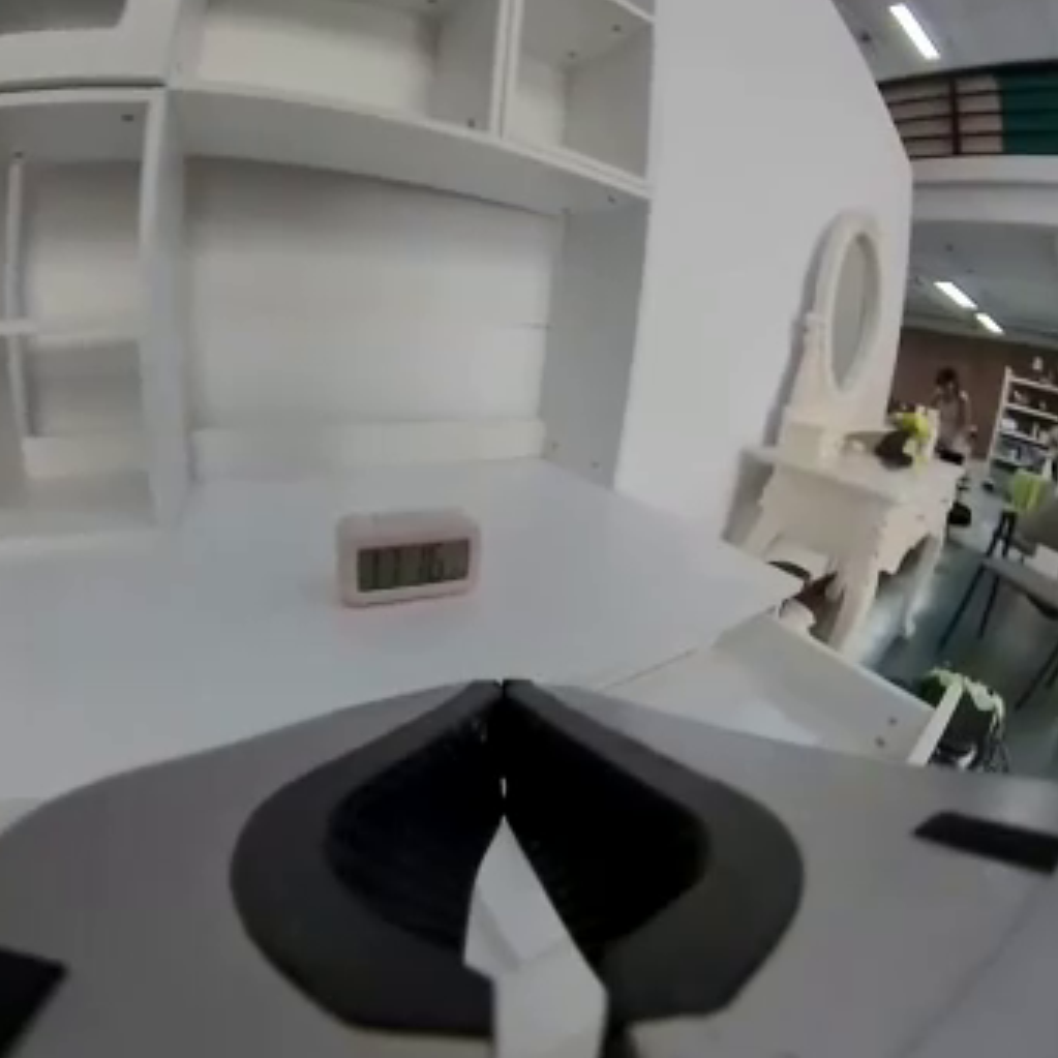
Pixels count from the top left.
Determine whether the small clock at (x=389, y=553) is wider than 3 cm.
Yes.
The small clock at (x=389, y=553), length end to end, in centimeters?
12.9 cm.
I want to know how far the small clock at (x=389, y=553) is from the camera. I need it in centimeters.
41.8 cm.
